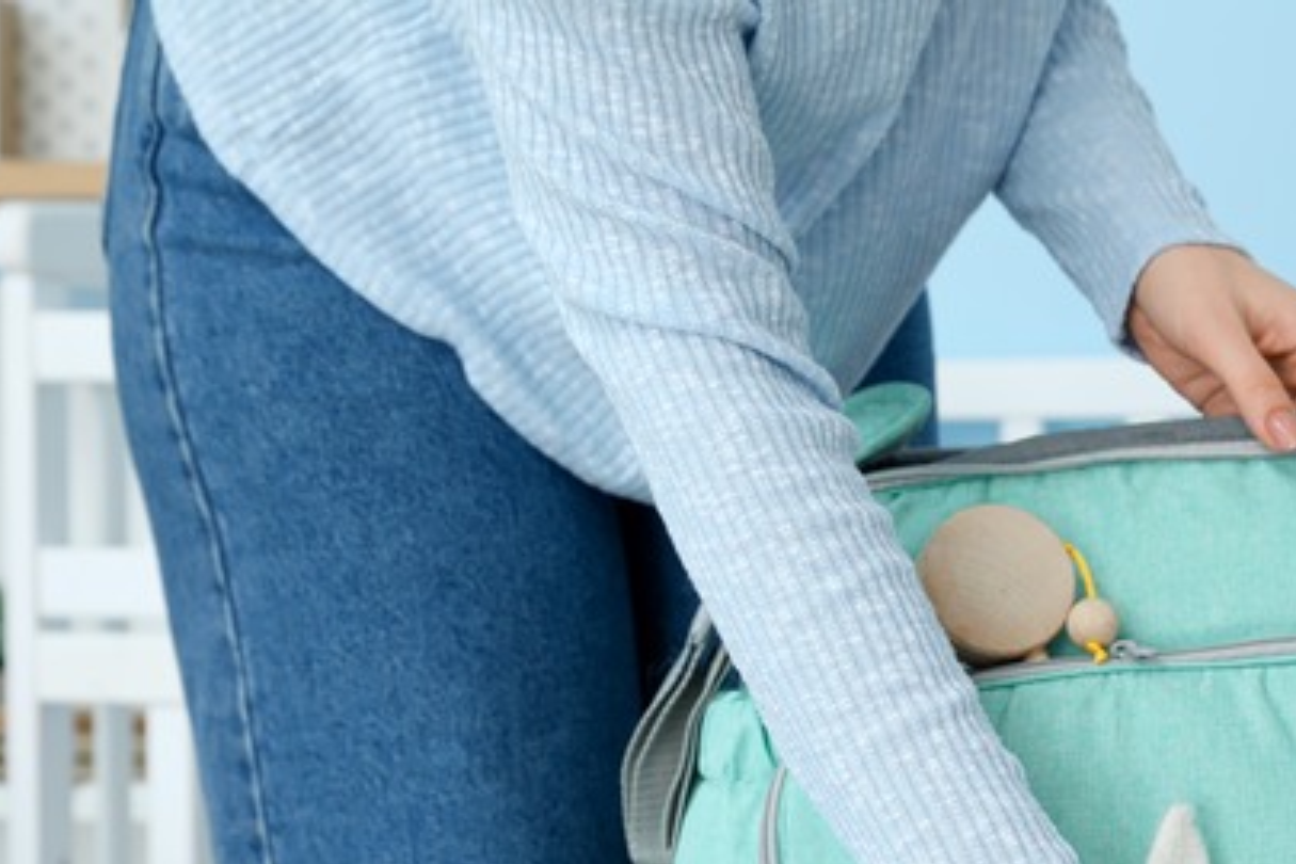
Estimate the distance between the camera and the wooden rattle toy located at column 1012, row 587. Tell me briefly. It's roughly 1.77 m from the lens.
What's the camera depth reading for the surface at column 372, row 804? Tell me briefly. 1.91 m from the camera.
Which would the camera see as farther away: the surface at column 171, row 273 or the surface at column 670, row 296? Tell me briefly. The surface at column 171, row 273 is more distant.
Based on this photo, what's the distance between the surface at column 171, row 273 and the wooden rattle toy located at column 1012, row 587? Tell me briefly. ~0.44 m
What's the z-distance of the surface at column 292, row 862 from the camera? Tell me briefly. It's 1.94 m away.
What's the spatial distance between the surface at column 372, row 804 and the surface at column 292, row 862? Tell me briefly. ~0.05 m
